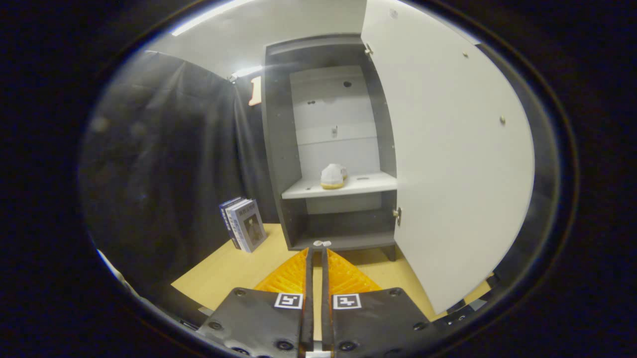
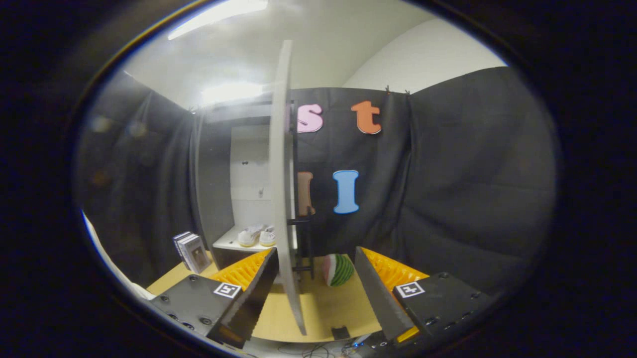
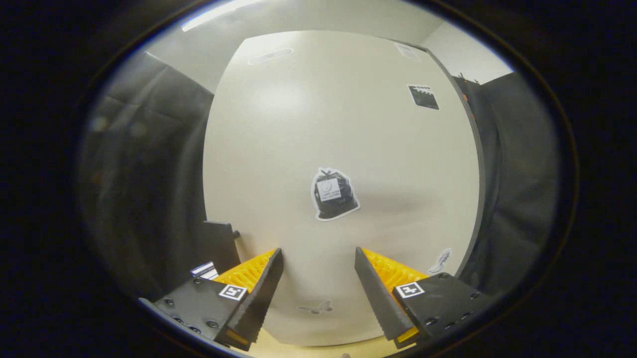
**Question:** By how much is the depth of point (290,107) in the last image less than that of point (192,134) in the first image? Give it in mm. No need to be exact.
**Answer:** 463mm

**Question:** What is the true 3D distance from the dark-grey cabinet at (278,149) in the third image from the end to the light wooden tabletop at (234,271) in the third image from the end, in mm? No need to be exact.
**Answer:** Around 543mm

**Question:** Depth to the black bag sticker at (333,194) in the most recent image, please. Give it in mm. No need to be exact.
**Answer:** Around 145mm

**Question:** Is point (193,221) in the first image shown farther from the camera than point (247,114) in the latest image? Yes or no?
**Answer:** Yes

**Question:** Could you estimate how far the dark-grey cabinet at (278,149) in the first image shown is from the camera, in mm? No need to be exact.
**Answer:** Around 449mm

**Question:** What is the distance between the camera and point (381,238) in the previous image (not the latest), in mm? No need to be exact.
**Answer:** Around 1001mm

